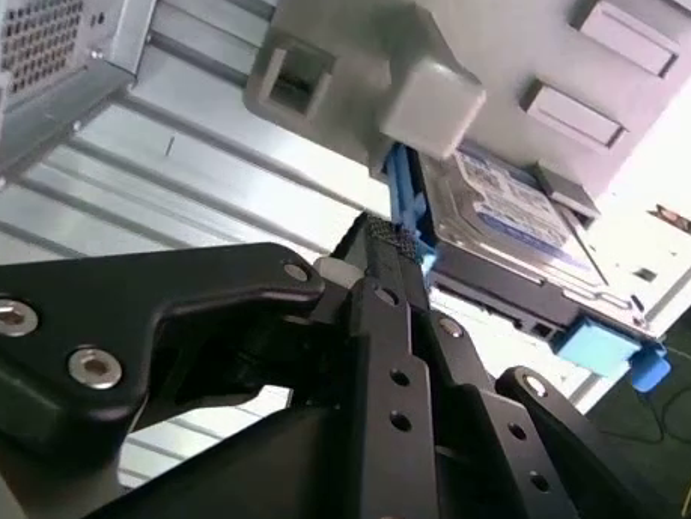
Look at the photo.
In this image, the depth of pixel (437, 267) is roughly 22 cm.
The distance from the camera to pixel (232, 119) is 36 cm.
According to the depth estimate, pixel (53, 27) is 24 cm from the camera.
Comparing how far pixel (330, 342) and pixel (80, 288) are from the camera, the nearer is pixel (80, 288).
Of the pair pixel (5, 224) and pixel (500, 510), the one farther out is pixel (5, 224).
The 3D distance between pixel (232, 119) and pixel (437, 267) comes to 19 cm.
